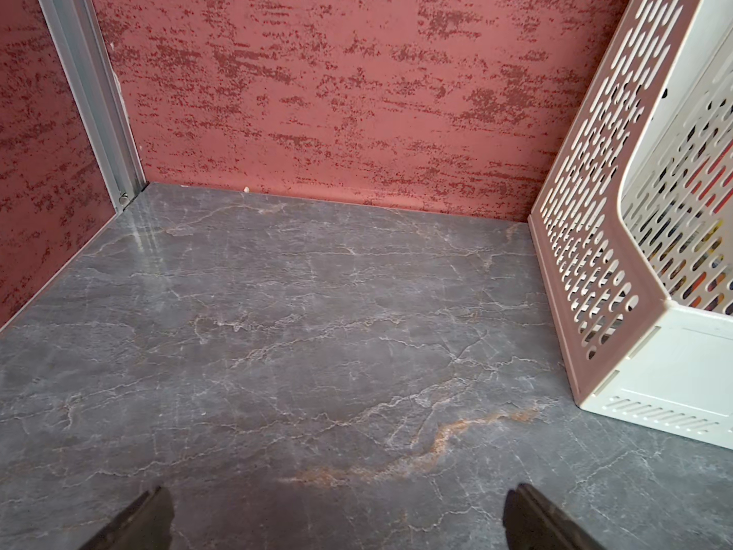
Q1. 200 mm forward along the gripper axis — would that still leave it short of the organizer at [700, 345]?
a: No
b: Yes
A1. a

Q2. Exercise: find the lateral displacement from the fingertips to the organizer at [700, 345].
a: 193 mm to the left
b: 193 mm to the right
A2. b

